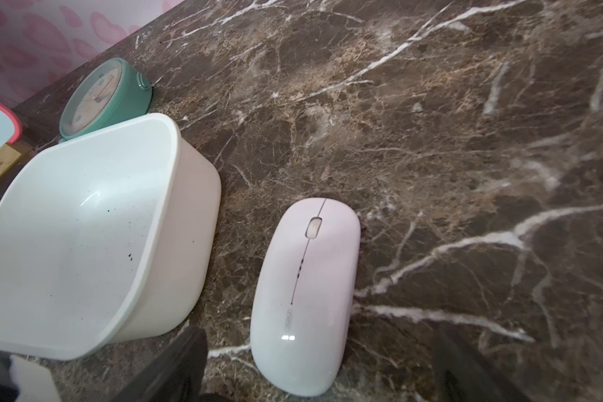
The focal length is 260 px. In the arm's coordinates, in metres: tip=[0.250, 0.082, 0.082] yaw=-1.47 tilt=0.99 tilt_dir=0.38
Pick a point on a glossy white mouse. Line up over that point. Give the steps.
Glossy white mouse: at (300, 315)
Where the gripper would land: (363, 340)
Gap right in the picture ≈ -0.026 m
Gap up in the picture ≈ 0.012 m
Picture right, in the arm's axes = (cos(yaw), sin(yaw)) = (cos(-1.47), sin(-1.47)) = (0.101, -0.995)
Picture up, in the arm's axes = (-sin(yaw), cos(yaw)) = (0.995, 0.101)
Move = gap right · picture right + gap up · picture up = -0.026 · (0.101, -0.995) + 0.012 · (0.995, 0.101) = (0.009, 0.027) m
Target = tip + move = (0.250, 0.082) + (0.009, 0.027) = (0.259, 0.109) m
Distance to move = √(0.009² + 0.027²) = 0.028 m
Lined up already (within 0.02 m)? 0.028 ≥ 0.02, so no
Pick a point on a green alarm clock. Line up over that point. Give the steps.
Green alarm clock: at (110, 98)
Where the gripper would land: (363, 340)
Gap right in the picture ≈ -0.288 m
Gap up in the picture ≈ 0.244 m
Picture right, in the arm's axes = (cos(yaw), sin(yaw)) = (cos(-1.47), sin(-1.47)) = (0.101, -0.995)
Picture up, in the arm's axes = (-sin(yaw), cos(yaw)) = (0.995, 0.101)
Move = gap right · picture right + gap up · picture up = -0.288 · (0.101, -0.995) + 0.244 · (0.995, 0.101) = (0.214, 0.311) m
Target = tip + move = (0.250, 0.082) + (0.214, 0.311) = (0.464, 0.393) m
Distance to move = √(0.214² + 0.311²) = 0.378 m
Lined up already (within 0.02 m)? 0.378 ≥ 0.02, so no
